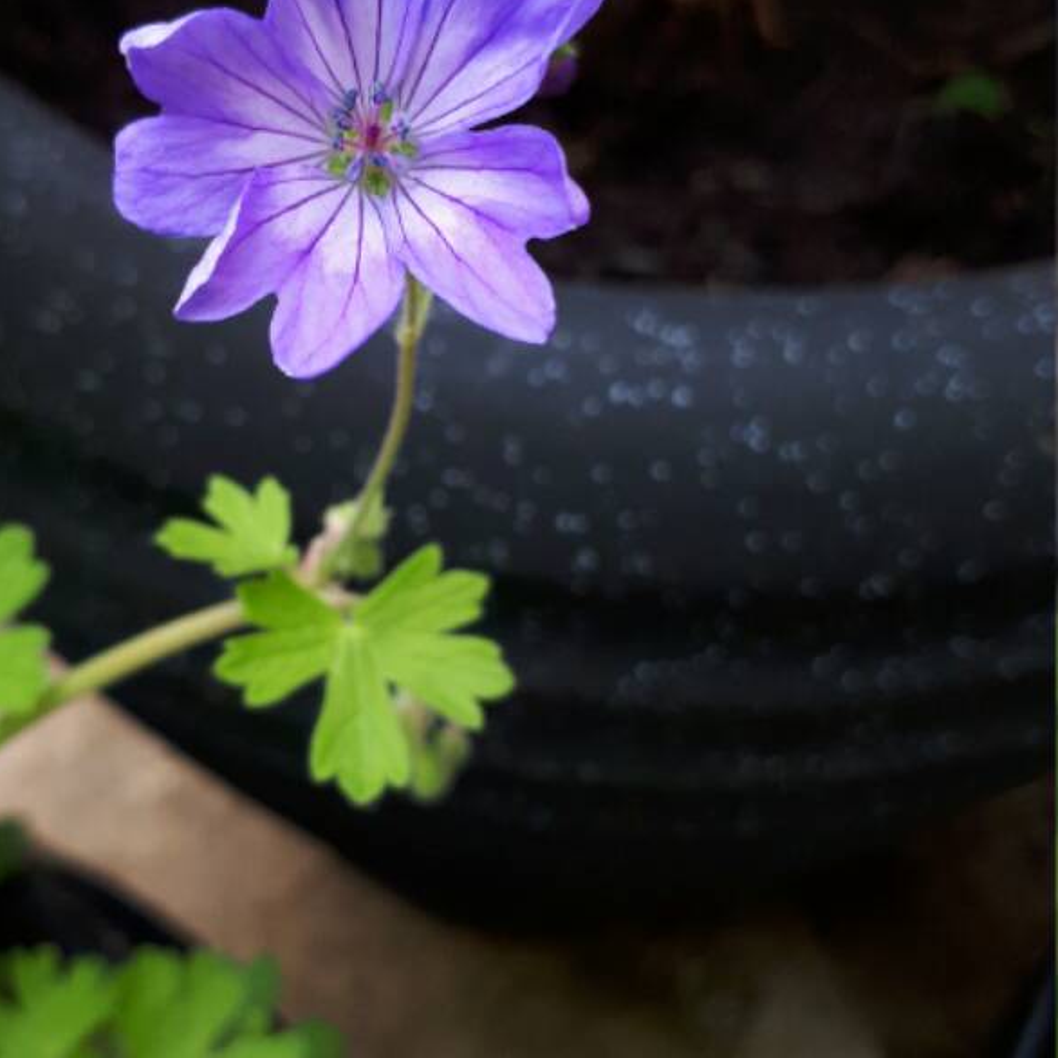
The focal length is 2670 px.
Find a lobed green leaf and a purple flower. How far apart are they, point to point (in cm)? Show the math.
Lobed green leaf: pixel (371, 665), depth: about 16.1 cm
Purple flower: pixel (363, 111), depth: about 14.7 cm
Difference in the image plane: about 3.2 cm
Depth difference = 16.1 - 14.7 = 1.4 cm
Total distance = sqrt(difference in the image plane^2 + depth difference^2) = sqrt(3.2^2 + 1.4^2) = 3.5 cm
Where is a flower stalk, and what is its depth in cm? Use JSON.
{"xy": [49, 703], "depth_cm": 17.8}
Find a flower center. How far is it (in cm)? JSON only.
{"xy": [369, 139], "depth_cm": 14.7}
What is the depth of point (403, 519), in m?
0.179
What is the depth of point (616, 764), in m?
0.191
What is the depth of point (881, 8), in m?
0.252
